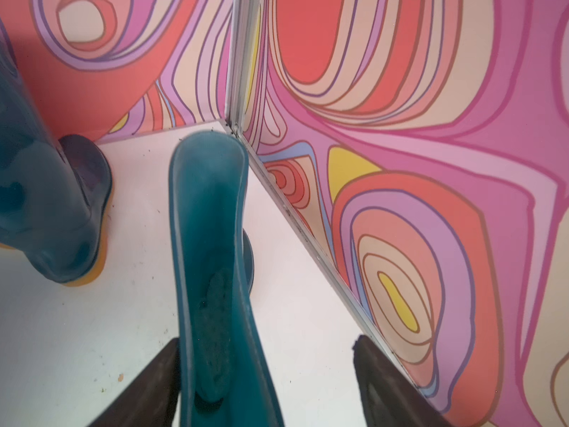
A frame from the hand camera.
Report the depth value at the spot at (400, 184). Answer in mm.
316 mm.
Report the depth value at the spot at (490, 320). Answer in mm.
278 mm.
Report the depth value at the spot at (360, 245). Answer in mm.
412 mm.
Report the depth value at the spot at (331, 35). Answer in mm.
324 mm.
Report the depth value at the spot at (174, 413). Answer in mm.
82 mm.
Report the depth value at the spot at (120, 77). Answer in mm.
418 mm.
